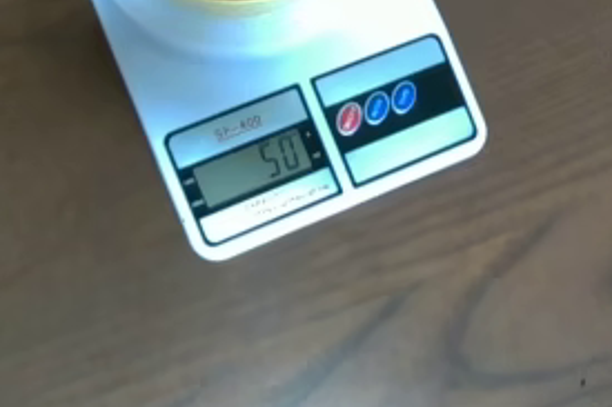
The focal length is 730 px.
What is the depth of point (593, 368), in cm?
34.9
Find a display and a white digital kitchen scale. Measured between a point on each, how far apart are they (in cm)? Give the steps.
Display: at (270, 161), depth ≈ 33.1 cm
White digital kitchen scale: at (303, 103), depth ≈ 33.5 cm
Gap in the image plane ≈ 3.1 cm
Depth gap = 33.5 − 33.1 = 0.4 cm
Straight-line distance = √(gap in the image plane² + depth gap²) = √(3.1² + 0.4²) = 3.1 cm
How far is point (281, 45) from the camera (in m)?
0.326
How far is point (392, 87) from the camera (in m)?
0.343
